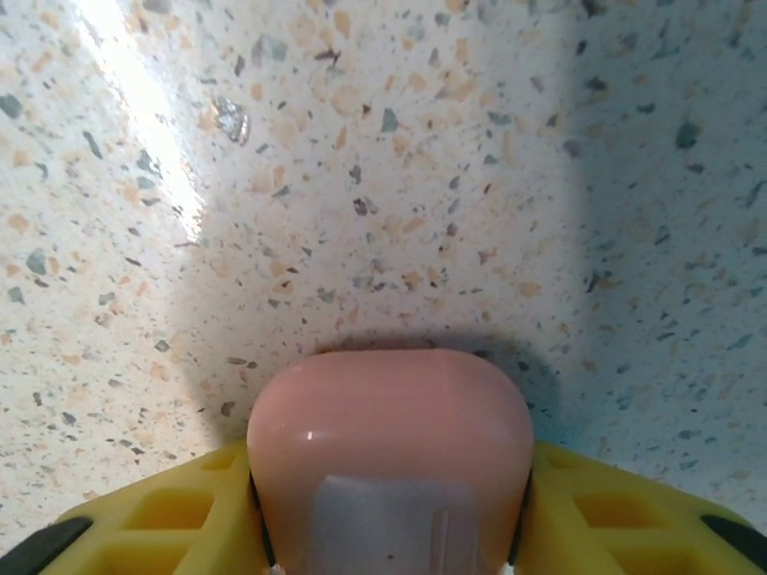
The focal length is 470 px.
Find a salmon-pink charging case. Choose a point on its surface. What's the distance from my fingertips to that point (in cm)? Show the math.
Where the fingertips would meet: at (392, 466), depth ≈ 9.3 cm
Salmon-pink charging case: at (392, 455), depth ≈ 6.3 cm
Ahead = object depth − fingertip depth = 6.3 − 9.3 = -3.0 cm
Right of the fingertips ≈ 0.0 cm
Down from the fingertips ≈ -1.3 cm
Distance = √(ahead² + right² + down²) = √((-3.0)² + 0.0² + (-1.3)²) = 3.3 cm
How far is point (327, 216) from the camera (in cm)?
6.9
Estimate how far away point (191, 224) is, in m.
0.07
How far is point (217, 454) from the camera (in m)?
0.08
